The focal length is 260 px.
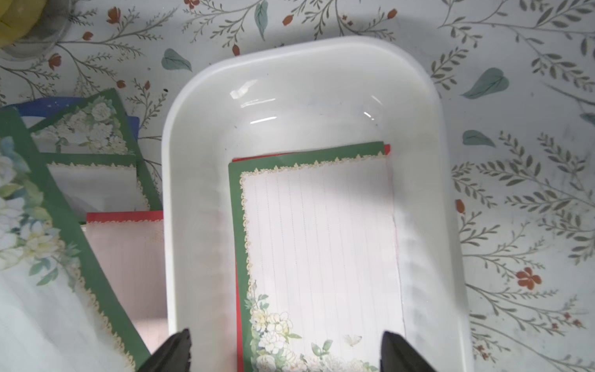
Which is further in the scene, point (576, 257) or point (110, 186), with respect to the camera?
point (110, 186)

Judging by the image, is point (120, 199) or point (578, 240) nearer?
point (578, 240)

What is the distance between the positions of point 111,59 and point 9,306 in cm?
21.6

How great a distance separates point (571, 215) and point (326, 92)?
19.2cm

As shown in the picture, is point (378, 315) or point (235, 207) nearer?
point (378, 315)

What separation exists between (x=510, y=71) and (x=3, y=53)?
46.6 centimetres

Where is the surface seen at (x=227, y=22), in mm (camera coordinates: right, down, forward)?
(-63, -134, 238)

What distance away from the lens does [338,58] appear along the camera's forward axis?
0.548ft

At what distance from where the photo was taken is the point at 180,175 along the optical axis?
6.82 inches

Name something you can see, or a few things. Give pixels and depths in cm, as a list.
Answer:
- storage box (173, 226): 16.3 cm
- stationery paper (318, 259): 20.4 cm

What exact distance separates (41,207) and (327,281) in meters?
0.176

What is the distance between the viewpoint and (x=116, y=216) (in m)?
0.212

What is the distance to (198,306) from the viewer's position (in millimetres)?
178

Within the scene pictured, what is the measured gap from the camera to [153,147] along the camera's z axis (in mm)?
234

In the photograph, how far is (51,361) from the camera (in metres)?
0.119

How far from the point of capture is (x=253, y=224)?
21.4 centimetres

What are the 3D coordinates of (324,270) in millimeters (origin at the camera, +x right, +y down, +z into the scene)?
(20, 61, 203)

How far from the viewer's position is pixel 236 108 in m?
0.210
